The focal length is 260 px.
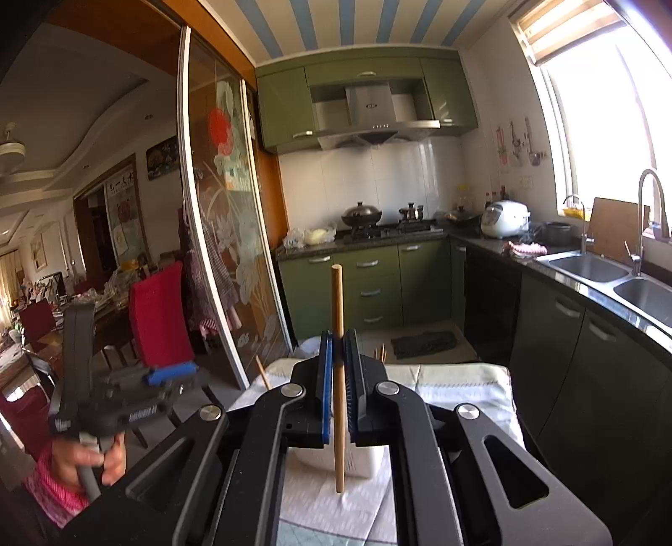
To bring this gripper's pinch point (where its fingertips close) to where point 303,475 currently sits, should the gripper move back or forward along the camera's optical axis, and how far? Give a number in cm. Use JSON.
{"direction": "forward", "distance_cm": 20.3}

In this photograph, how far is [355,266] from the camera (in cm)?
184.4

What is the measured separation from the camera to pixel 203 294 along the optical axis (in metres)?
1.24

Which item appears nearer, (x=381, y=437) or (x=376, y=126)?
(x=381, y=437)

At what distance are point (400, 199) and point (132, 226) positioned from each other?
3089mm

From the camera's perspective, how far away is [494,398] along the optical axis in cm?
40.0

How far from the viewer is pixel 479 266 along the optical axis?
1.30 meters

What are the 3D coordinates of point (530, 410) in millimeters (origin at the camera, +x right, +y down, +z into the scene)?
(875, 594, 785)

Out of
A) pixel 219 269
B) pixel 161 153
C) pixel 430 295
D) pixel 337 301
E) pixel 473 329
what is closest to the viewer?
pixel 337 301

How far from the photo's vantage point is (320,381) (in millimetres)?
85

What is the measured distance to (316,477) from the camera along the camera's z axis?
1.068ft

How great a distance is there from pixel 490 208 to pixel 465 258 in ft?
1.17

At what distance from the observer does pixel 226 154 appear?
1.22 meters

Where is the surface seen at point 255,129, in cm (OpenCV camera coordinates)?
(-58.9, -111.0, 165.6)

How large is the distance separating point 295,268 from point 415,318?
1.00 metres

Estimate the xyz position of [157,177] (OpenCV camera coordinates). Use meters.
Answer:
(-1.950, -1.113, 2.228)

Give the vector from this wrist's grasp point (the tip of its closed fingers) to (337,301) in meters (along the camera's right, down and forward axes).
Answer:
(0.001, -0.024, 0.008)

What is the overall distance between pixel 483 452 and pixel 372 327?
199.0 centimetres

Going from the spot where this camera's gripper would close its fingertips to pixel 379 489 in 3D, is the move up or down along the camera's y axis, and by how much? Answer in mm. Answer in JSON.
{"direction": "down", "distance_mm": 281}

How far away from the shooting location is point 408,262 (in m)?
1.81

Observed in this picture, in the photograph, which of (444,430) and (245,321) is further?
(245,321)

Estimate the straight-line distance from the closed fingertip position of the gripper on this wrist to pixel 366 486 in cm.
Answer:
33.1

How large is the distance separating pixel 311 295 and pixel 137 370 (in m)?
1.72

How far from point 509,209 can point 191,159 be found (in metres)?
1.67

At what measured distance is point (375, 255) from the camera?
5.941 feet

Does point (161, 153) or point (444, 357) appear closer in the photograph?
point (444, 357)

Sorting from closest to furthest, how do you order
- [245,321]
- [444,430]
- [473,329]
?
[444,430]
[245,321]
[473,329]
